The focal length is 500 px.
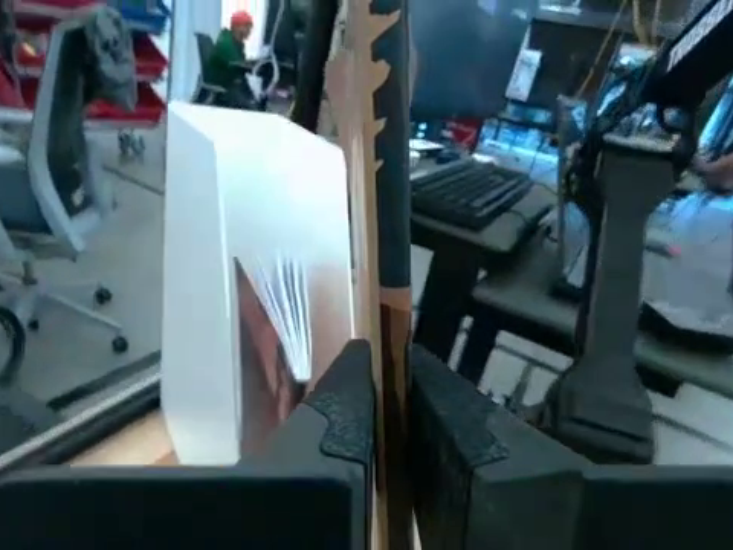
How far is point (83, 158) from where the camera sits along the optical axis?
1.615 m

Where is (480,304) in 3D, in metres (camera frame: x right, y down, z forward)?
(0.174, 0.046, 0.769)

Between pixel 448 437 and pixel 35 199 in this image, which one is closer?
pixel 448 437

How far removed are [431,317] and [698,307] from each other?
1.297 feet

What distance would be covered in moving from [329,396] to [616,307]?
16.18 inches

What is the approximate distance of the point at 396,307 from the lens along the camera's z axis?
0.084 meters

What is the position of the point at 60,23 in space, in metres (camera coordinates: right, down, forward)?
(-0.844, -0.692, 1.314)

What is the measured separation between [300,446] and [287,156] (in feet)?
0.990

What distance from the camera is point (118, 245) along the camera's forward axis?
2669 millimetres

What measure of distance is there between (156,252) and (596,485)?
291.5 centimetres

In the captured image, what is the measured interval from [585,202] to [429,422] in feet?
1.534

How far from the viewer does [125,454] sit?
434 millimetres

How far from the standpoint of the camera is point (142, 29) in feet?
11.495

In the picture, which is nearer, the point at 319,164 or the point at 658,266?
the point at 319,164

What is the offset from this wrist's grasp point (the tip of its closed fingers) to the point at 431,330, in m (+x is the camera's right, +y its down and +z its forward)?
(0.101, 0.072, 0.713)

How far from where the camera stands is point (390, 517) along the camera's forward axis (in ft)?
0.281

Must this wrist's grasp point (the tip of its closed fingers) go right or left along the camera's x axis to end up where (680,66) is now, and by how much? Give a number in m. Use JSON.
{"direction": "right", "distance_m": 0.237}

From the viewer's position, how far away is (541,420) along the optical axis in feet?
1.315

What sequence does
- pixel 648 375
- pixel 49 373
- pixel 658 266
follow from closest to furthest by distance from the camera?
pixel 648 375 → pixel 658 266 → pixel 49 373

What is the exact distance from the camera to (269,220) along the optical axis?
32.2 cm

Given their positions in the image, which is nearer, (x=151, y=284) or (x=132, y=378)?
(x=132, y=378)

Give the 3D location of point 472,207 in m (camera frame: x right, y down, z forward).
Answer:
(0.161, -0.104, 0.765)

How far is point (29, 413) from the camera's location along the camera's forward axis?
778 mm

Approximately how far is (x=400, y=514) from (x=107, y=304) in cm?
234.7

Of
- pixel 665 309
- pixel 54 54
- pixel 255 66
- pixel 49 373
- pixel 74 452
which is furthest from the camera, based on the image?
pixel 255 66

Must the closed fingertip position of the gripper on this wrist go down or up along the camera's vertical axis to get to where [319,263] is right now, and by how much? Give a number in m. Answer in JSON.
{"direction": "up", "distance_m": 0.028}

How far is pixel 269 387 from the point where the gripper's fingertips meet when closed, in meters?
0.219
